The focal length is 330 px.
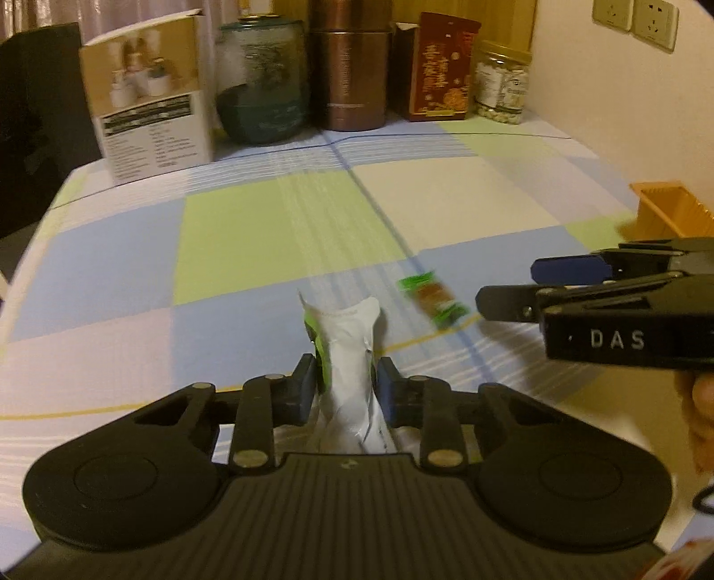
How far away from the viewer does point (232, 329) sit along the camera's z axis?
0.649 feet

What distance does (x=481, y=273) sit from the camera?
23.7cm

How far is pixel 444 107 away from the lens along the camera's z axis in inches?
17.30

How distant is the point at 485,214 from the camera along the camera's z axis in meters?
0.29

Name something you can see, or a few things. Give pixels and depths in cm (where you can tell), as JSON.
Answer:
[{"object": "orange bin", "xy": [670, 214]}, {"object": "white-green snack pouch", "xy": [348, 357], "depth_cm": 15.2}, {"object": "checked tablecloth", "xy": [446, 200], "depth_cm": 30.4}]

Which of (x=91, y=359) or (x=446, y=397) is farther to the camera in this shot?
(x=91, y=359)

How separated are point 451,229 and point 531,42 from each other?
1.862 ft

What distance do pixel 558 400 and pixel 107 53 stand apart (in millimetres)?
485

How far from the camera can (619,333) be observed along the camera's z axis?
80mm

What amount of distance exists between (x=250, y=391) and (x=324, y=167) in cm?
29.6

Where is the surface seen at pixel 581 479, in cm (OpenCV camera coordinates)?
(4.6, 3.8, 4.4)

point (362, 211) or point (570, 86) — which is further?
point (570, 86)

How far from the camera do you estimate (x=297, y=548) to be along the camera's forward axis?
3.8 centimetres

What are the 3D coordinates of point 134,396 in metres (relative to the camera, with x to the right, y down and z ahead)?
(-0.125, 0.067, 0.159)

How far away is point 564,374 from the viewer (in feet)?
0.57

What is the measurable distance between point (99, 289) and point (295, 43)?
332 mm

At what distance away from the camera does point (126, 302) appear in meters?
0.21
